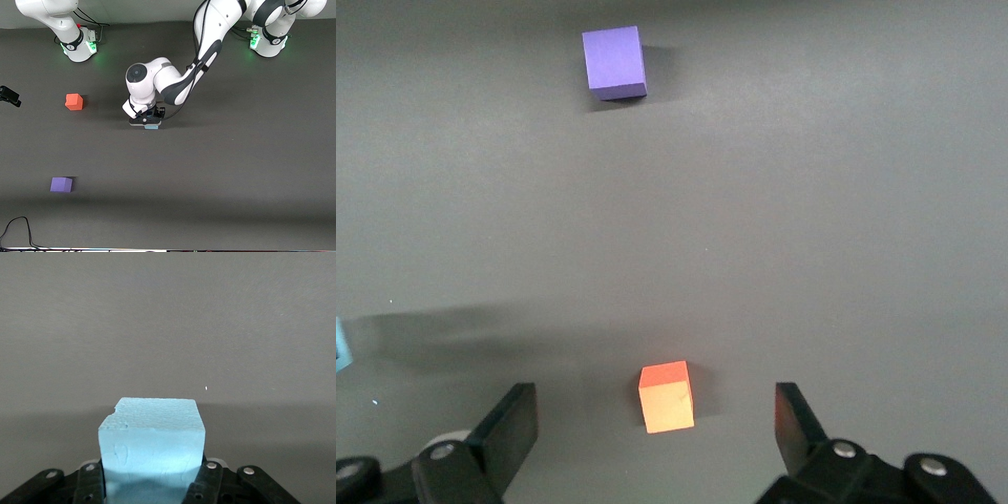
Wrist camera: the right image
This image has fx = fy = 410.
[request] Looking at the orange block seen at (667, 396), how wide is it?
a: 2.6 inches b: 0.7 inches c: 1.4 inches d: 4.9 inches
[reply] a: 2.6 inches
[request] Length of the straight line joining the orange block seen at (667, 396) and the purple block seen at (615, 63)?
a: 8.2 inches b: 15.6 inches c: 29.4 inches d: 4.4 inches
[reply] b: 15.6 inches
